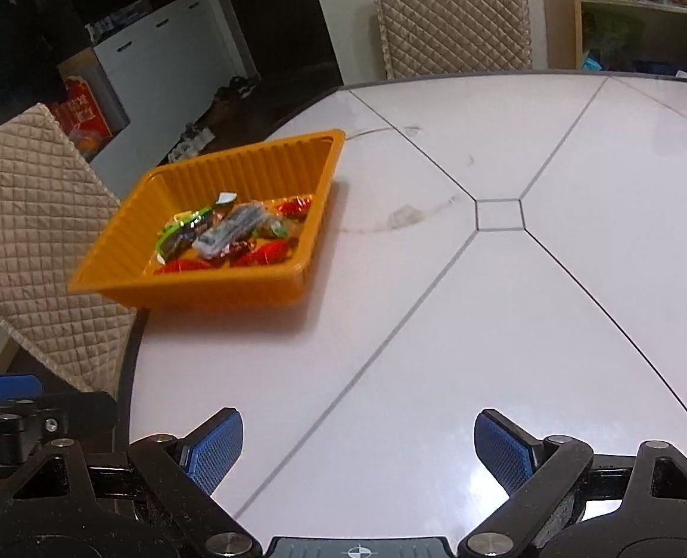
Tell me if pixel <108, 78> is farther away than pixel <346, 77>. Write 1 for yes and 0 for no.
1

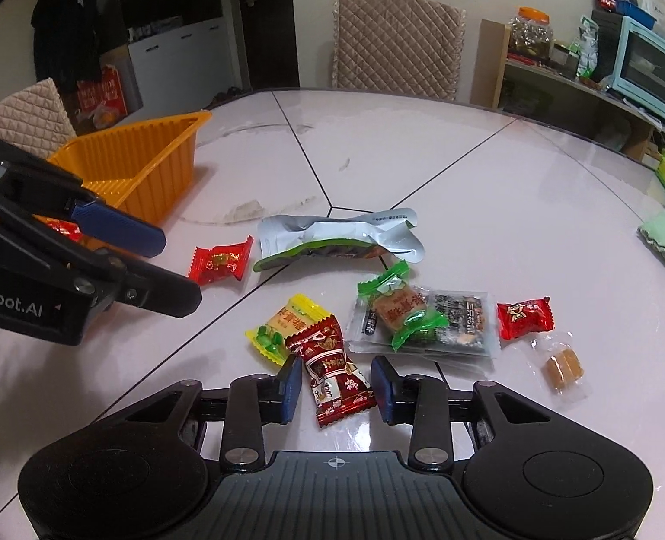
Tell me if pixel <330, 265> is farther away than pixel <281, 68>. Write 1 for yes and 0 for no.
0

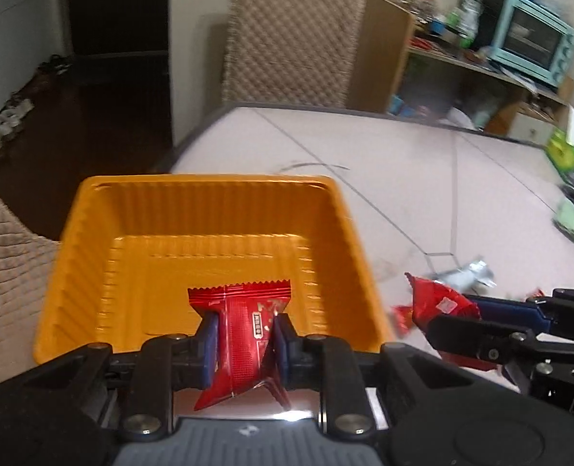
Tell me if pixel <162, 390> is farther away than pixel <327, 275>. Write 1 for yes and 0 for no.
0

